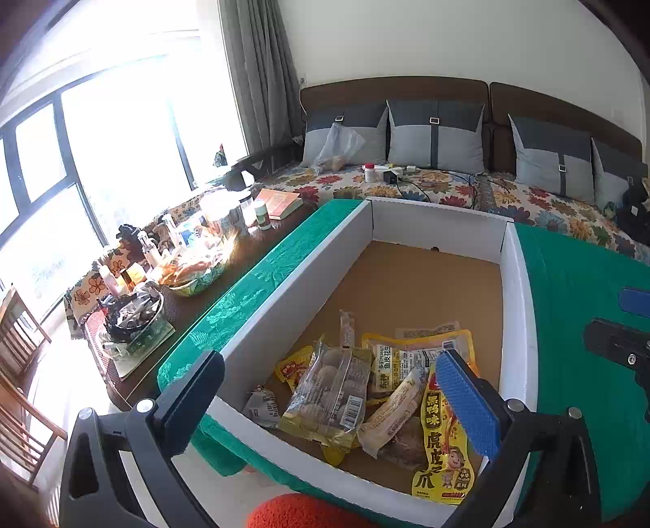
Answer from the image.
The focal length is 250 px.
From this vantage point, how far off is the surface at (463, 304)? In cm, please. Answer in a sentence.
Relative to the camera, the surface at (463, 304) sits at a depth of 37.4 cm.
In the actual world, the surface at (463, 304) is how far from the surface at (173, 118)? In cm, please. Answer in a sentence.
Between the surface at (463, 304) and the surface at (173, 118), the distance is 320.7 cm.
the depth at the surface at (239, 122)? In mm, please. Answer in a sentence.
The surface at (239, 122) is at a depth of 1484 mm.
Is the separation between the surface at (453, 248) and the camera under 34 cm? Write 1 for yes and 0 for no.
0
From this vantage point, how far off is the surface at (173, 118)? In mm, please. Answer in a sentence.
The range from the camera to the surface at (173, 118) is 2026 mm.
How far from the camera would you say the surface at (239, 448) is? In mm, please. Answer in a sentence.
From the lens, the surface at (239, 448) is about 240 mm away.
